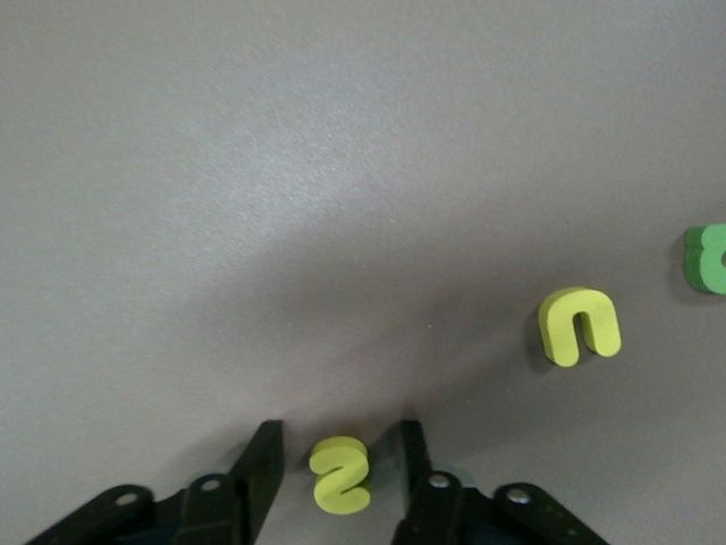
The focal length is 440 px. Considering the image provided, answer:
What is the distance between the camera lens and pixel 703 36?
14.2 centimetres

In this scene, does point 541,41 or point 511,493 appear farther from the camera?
point 541,41

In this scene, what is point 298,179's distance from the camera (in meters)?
0.144

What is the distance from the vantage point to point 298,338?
5.85 inches

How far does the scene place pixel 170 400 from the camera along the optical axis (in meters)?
0.150

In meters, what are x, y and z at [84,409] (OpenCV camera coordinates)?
(-0.097, 0.045, 0.149)

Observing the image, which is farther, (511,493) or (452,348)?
(452,348)

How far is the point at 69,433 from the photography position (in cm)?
15.0

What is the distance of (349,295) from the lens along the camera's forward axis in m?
0.148

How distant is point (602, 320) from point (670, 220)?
42mm

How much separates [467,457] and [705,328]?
0.094 meters

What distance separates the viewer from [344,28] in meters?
0.139

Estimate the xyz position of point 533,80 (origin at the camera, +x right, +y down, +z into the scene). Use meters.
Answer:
(0.054, -0.064, 0.142)

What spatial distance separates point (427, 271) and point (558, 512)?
0.077m

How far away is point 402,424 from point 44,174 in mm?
145

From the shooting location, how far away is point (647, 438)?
15.5cm

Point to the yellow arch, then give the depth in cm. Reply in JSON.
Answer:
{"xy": [581, 325], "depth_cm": 15.1}
